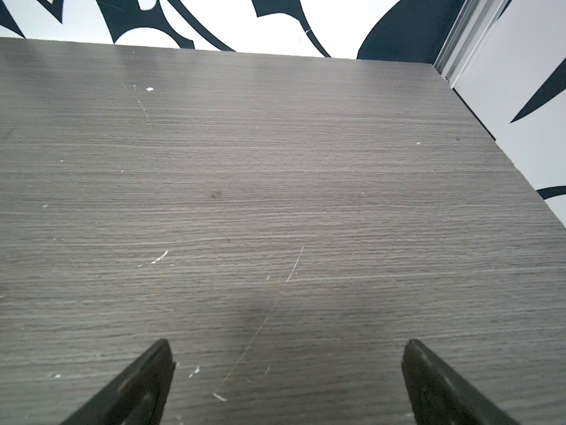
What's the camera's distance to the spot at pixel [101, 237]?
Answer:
17.3 centimeters.
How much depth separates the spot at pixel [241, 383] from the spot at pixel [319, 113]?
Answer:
15.4 centimeters.
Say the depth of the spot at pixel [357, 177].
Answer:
22.1 centimeters.
